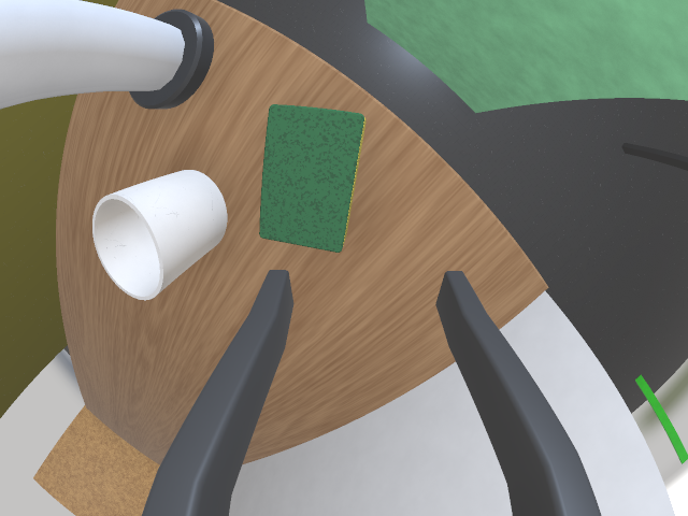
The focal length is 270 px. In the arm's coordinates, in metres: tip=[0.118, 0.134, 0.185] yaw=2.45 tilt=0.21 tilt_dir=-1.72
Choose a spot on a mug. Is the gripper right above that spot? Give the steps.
Mug: pixel (172, 224)
Spot straight below the gripper: (372, 220)
Gap right in the picture: about -0.123 m
Gap up in the picture: about 0.017 m
Picture right, in the arm's axes = (cos(yaw), sin(yaw)) = (cos(2.45), sin(2.45)) = (-0.770, 0.638)
Picture up, in the arm's axes = (-sin(yaw), cos(yaw)) = (-0.638, -0.770)
Move = gap right * picture right + gap up * picture up = -0.123 * (-0.770, 0.638) + 0.017 * (-0.638, -0.770) = (0.084, -0.092) m
New position = tip + move = (0.118, 0.134) + (0.084, -0.092) = (0.202, 0.042) m
Distance to move = sqrt(0.084^2 + (-0.092)^2) = 0.125 m
Lined up (within 0.02 m)? 0.125 >= 0.02, so no
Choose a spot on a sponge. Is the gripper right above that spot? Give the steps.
Sponge: pixel (310, 175)
Spot straight below the gripper: (372, 220)
Gap right in the picture: about -0.039 m
Gap up in the picture: about 0.038 m
Picture right, in the arm's axes = (cos(yaw), sin(yaw)) = (cos(2.45), sin(2.45)) = (-0.770, 0.638)
Picture up, in the arm's axes = (-sin(yaw), cos(yaw)) = (-0.638, -0.770)
Move = gap right * picture right + gap up * picture up = -0.039 * (-0.770, 0.638) + 0.038 * (-0.638, -0.770) = (0.006, -0.054) m
New position = tip + move = (0.118, 0.134) + (0.006, -0.054) = (0.124, 0.080) m
Distance to move = sqrt(0.006^2 + (-0.054)^2) = 0.054 m
Lined up (within 0.02 m)? 0.054 >= 0.02, so no
